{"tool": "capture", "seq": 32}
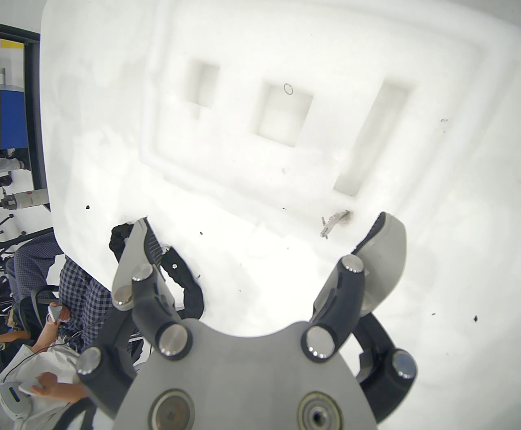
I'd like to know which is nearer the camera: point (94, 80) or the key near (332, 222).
the key near (332, 222)

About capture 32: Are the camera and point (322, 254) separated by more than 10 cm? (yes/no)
yes

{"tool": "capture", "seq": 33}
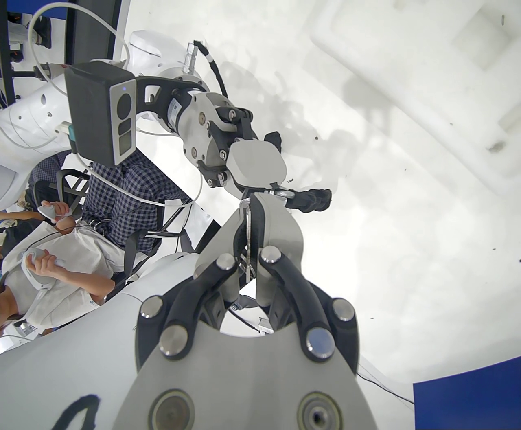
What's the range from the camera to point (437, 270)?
29.5 cm

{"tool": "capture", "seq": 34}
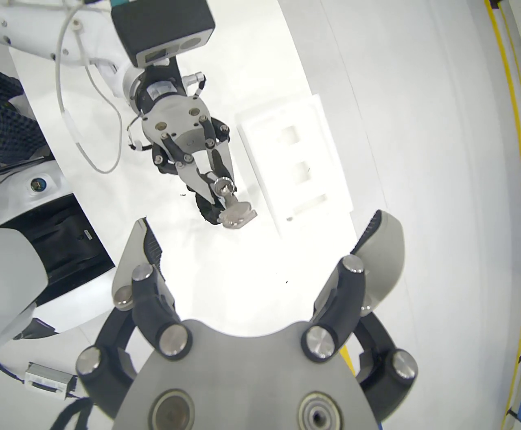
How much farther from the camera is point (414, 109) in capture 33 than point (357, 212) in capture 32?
3.7 cm

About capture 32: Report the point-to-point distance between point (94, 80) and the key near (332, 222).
41.3 cm

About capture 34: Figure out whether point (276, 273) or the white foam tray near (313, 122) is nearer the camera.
the white foam tray near (313, 122)

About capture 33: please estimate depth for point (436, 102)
19.9 cm

